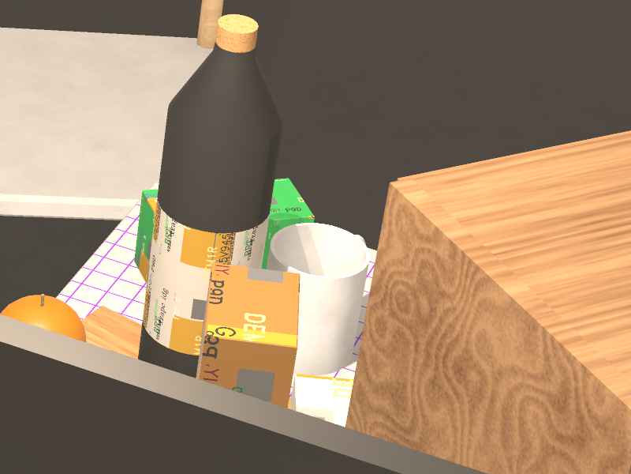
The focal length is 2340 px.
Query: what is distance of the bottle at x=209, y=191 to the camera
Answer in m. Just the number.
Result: 1.8
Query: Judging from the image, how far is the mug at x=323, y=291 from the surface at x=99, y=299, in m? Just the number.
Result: 0.2
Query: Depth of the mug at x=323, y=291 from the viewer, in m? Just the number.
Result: 1.9
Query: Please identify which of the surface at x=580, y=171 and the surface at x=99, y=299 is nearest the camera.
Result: surface at x=580, y=171
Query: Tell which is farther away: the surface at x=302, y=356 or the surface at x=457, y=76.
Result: surface at x=457, y=76
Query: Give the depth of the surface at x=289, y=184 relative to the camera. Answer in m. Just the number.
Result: 2.0
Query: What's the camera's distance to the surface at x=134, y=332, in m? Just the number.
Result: 1.9
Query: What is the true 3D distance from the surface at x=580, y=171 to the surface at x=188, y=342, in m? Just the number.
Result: 0.4
